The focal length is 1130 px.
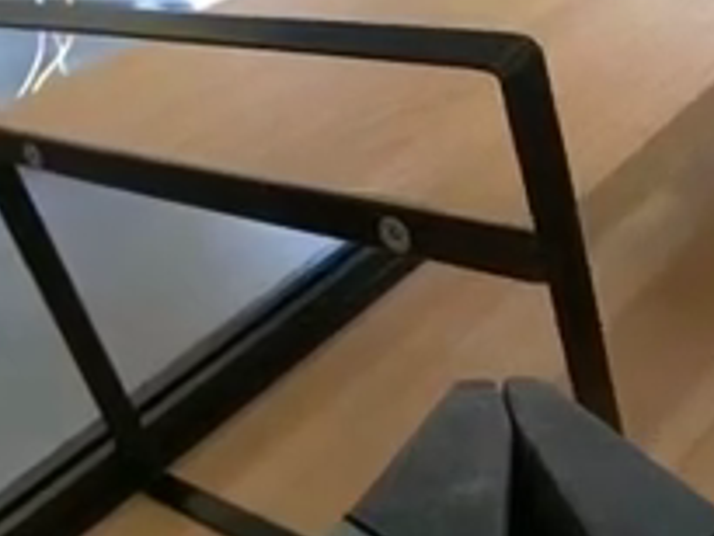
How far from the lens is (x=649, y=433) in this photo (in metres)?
0.364

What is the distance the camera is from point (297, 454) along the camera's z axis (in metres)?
0.402

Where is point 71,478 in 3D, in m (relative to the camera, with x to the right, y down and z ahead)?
(-0.097, 0.072, 0.392)

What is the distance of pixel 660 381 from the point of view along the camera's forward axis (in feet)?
1.267

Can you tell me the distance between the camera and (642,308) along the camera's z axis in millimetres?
428

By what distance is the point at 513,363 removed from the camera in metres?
0.418

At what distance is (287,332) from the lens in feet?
1.485

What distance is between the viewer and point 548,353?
1.371 feet

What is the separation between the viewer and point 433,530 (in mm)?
73

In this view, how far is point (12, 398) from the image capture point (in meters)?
2.187
